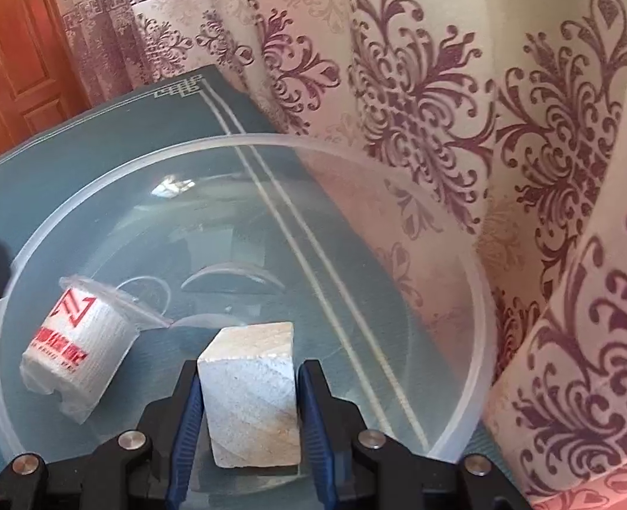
(1) In terms of distance to the camera, which is greater: the surface at (254, 181) or the surface at (147, 337)?
Solution: surface at (254, 181)
(2) What's the depth of the surface at (90, 245) in this frame in mm? Roughly is fine.
Solution: 180
(3) What distance separates the surface at (90, 245) from the surface at (344, 371) in mm? Roughly is fine.
Solution: 155
(4) If I'm looking through this camera, how far away is the surface at (419, 70) in mm? Roughly is fine.
Solution: 132
